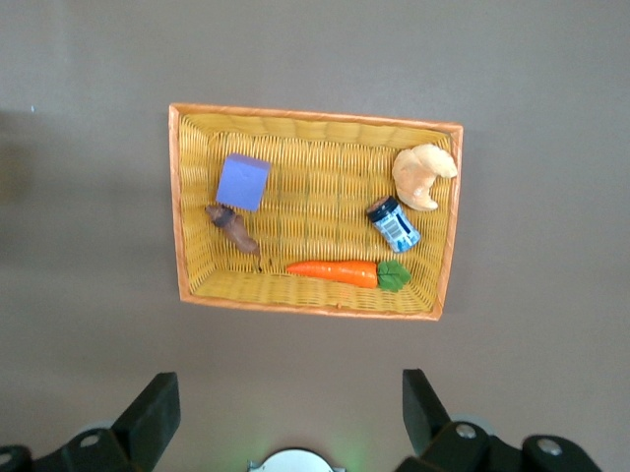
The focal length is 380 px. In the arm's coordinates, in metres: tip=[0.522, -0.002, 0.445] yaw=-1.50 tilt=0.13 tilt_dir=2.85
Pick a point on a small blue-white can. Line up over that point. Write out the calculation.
Small blue-white can: pixel (386, 213)
Where the gripper would land: (320, 209)
Error right in the picture ≈ 0.096 m
Error up in the picture ≈ -0.001 m
Picture right, in the arm's axes = (cos(yaw), sin(yaw)) = (cos(-1.50), sin(-1.50)) = (0.071, -0.997)
Picture up, in the arm's axes = (-sin(yaw), cos(yaw)) = (0.997, 0.071)
Move = error right * picture right + error up * picture up = 0.096 * (0.071, -0.997) + (-0.001) * (0.997, 0.071) = (0.006, -0.096) m
New position = tip + move = (0.522, -0.002) + (0.006, -0.096) = (0.528, -0.098) m
Distance to move = sqrt(0.006^2 + (-0.096)^2) = 0.096 m
Already lined up (within 0.02 m)? 0.096 >= 0.02, so no
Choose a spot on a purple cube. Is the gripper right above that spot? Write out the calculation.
Purple cube: pixel (243, 176)
Where the gripper would land: (320, 209)
Error right in the picture ≈ -0.102 m
Error up in the picture ≈ 0.056 m
Picture right, in the arm's axes = (cos(yaw), sin(yaw)) = (cos(-1.50), sin(-1.50)) = (0.071, -0.997)
Picture up, in the arm's axes = (-sin(yaw), cos(yaw)) = (0.997, 0.071)
Move = error right * picture right + error up * picture up = -0.102 * (0.071, -0.997) + 0.056 * (0.997, 0.071) = (0.049, 0.106) m
New position = tip + move = (0.522, -0.002) + (0.049, 0.106) = (0.571, 0.104) m
Distance to move = sqrt(0.049^2 + 0.106^2) = 0.117 m
Lined up (within 0.02 m)? 0.117 >= 0.02, so no
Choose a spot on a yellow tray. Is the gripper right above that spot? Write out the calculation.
Yellow tray: pixel (331, 161)
Where the gripper would land: (320, 209)
Error right in the picture ≈ 0.017 m
Error up in the picture ≈ 0.072 m
Picture right, in the arm's axes = (cos(yaw), sin(yaw)) = (cos(-1.50), sin(-1.50)) = (0.071, -0.997)
Picture up, in the arm's axes = (-sin(yaw), cos(yaw)) = (0.997, 0.071)
Move = error right * picture right + error up * picture up = 0.017 * (0.071, -0.997) + 0.072 * (0.997, 0.071) = (0.073, -0.012) m
New position = tip + move = (0.522, -0.002) + (0.073, -0.012) = (0.595, -0.014) m
Distance to move = sqrt(0.073^2 + (-0.012)^2) = 0.074 m
Lined up (within 0.02 m)? 0.074 >= 0.02, so no
